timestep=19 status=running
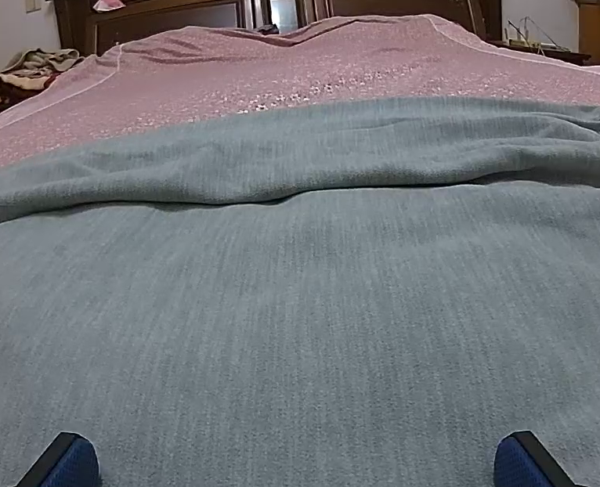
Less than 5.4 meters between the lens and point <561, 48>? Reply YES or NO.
YES.
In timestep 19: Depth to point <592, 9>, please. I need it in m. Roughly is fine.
About 2.1 meters.
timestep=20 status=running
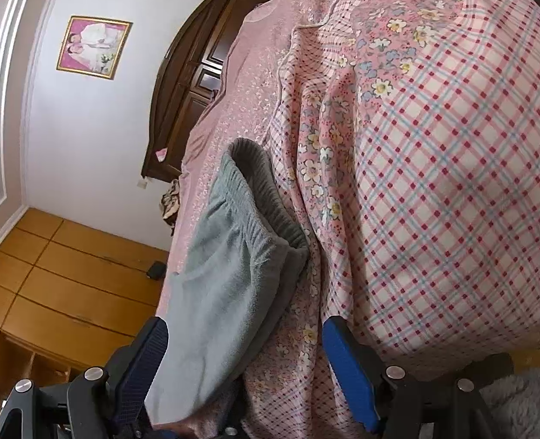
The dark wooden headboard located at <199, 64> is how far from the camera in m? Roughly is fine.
About 2.2 meters.
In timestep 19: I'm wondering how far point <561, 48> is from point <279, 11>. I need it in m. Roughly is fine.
About 1.7 meters.
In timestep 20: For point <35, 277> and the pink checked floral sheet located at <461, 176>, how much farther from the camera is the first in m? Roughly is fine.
About 2.2 meters.
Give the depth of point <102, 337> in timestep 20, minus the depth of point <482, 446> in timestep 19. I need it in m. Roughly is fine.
2.2 meters.
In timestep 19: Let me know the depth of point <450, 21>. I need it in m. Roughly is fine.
About 2.4 meters.
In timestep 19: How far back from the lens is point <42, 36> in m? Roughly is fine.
About 2.4 meters.
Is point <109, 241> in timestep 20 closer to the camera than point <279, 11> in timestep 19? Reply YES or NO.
NO.
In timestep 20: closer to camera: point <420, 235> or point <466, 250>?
Point <466, 250>.
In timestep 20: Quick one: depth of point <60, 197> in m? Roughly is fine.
About 2.9 meters.
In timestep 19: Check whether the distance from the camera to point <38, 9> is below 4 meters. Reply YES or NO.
YES.
